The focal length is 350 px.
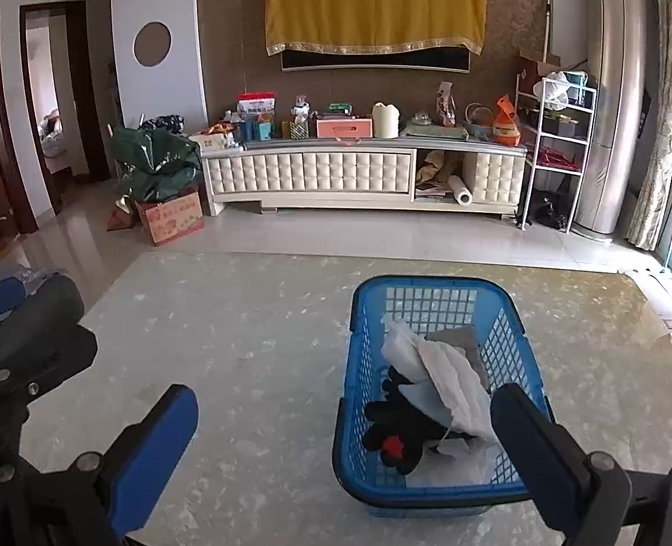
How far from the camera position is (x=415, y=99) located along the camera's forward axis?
167.1 centimetres

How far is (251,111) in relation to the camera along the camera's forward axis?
157.3 cm

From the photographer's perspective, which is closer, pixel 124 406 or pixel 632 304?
pixel 124 406

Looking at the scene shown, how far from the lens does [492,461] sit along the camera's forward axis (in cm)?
26.1

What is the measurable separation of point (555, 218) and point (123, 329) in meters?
1.897

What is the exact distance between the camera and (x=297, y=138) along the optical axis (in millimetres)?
1563

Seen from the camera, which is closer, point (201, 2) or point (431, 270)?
point (431, 270)

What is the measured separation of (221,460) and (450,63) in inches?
73.69

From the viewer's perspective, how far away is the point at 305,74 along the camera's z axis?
5.486ft

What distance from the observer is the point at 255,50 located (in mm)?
1621

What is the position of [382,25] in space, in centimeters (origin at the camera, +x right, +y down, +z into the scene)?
(22.0, -123.1, 141.4)

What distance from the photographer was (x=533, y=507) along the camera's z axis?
25.6 cm

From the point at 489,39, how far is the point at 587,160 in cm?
81.5

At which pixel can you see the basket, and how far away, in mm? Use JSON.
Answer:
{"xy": [360, 353], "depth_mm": 313}

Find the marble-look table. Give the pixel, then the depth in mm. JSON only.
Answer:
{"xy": [240, 353], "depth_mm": 469}

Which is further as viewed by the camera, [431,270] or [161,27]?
[161,27]

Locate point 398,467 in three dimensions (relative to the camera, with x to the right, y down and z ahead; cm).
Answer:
(5.2, 16.2, 25.8)

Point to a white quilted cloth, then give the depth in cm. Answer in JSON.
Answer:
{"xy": [452, 382], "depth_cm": 28.8}

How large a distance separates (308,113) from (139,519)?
170.7 cm

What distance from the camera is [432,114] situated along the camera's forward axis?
1561 millimetres
